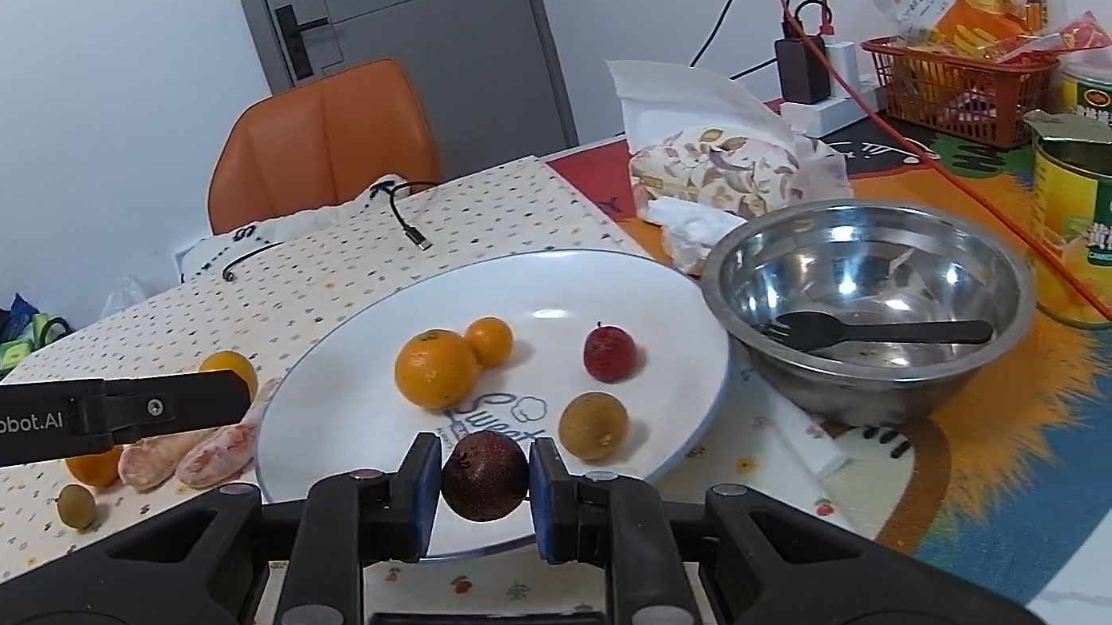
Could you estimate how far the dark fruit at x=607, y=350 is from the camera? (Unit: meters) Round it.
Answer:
That's 0.26 m.
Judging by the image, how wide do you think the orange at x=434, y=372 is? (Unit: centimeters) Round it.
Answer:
Somewhere near 4 cm.
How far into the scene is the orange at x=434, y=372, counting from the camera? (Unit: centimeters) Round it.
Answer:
Close to 27 cm.
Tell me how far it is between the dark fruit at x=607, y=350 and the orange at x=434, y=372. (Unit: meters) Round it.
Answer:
I get 0.08 m.
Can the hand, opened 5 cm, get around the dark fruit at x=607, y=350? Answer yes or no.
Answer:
yes
